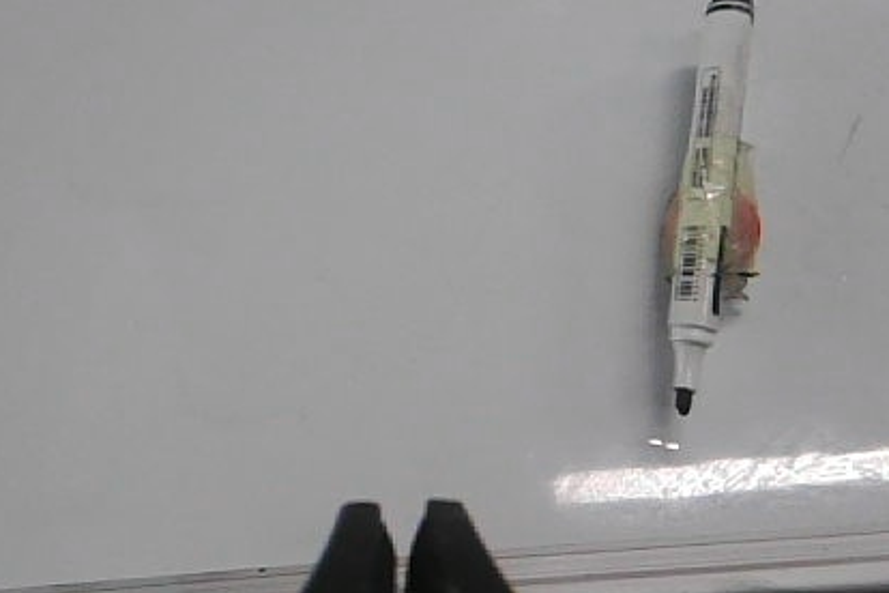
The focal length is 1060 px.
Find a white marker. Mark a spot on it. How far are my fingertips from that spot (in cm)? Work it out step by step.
Where the fingertips would meet: pixel (397, 578), depth ≈ 11.6 cm
White marker: pixel (716, 121), depth ≈ 33.5 cm
Forward = object depth - fingertip depth = 33.5 - 11.6 = 21.9 cm
Right of the fingertips ≈ 10.0 cm
Down from the fingertips ≈ -8.2 cm
Distance = √(forward² + right² + down²) = √(21.9² + 10.0² + (-8.2)²) = 25.4 cm
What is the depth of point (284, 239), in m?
0.358
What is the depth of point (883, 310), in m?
0.337
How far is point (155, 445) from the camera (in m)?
0.342
